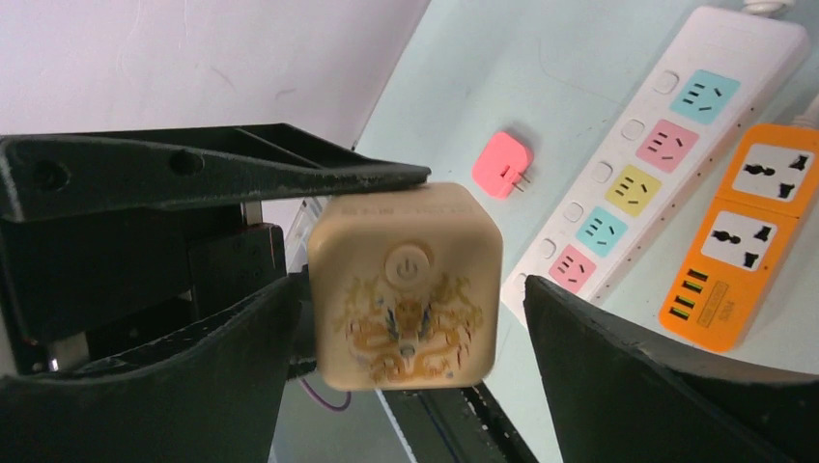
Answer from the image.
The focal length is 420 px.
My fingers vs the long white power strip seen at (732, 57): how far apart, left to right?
Right 23.1 centimeters.
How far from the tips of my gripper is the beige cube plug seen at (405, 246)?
3.8 centimeters.
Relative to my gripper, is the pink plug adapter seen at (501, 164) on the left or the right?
Right.
